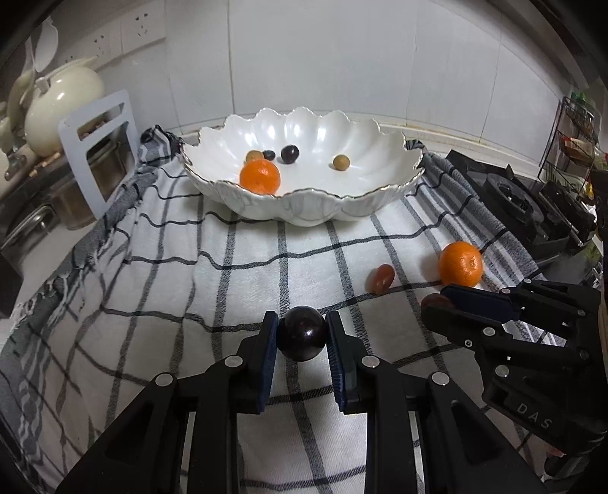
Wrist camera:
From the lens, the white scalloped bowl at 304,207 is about 172 millimeters away.
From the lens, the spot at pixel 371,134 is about 314 millimeters away.
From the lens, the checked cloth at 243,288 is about 186 millimeters away.
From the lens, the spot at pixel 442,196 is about 279 millimeters away.
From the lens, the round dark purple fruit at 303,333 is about 105 millimeters away.
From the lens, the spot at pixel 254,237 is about 226 millimeters away.
